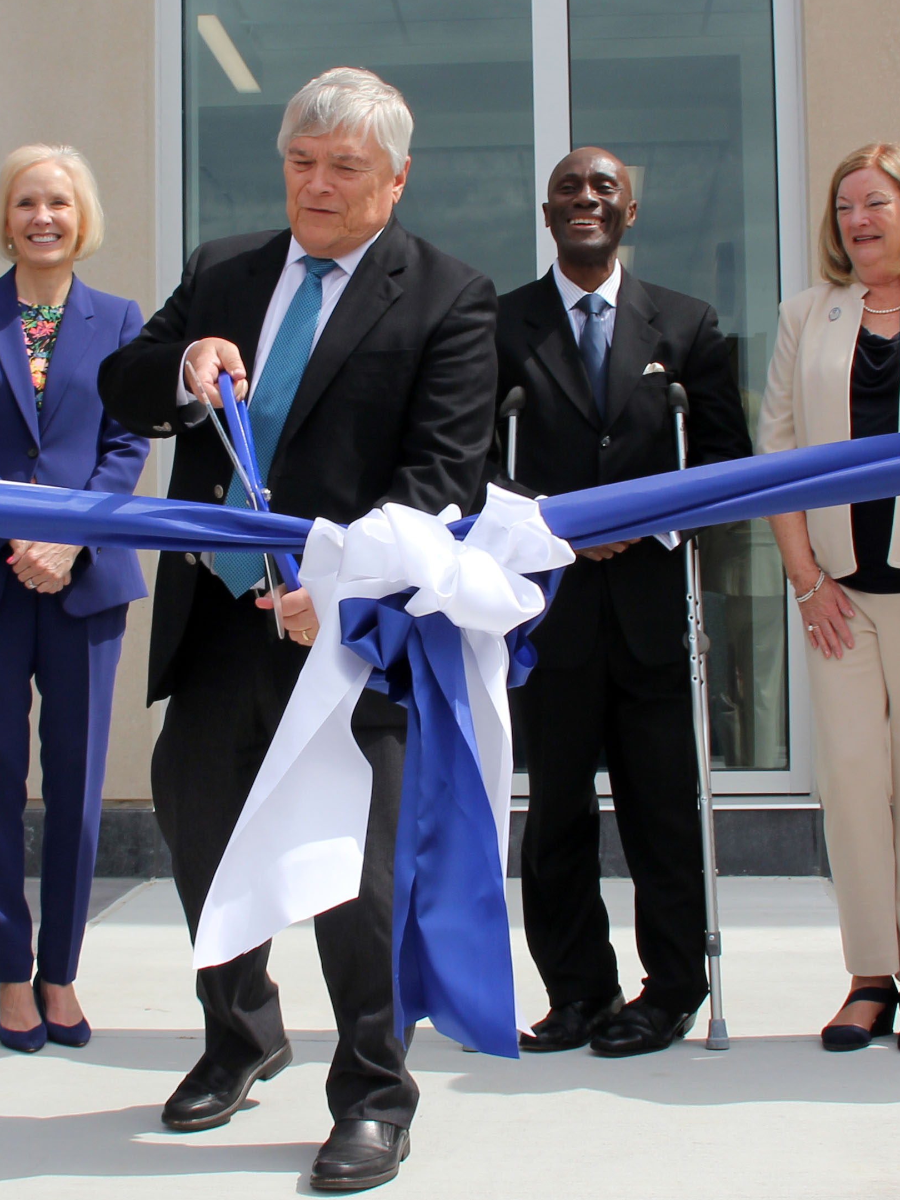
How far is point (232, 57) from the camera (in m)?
6.33
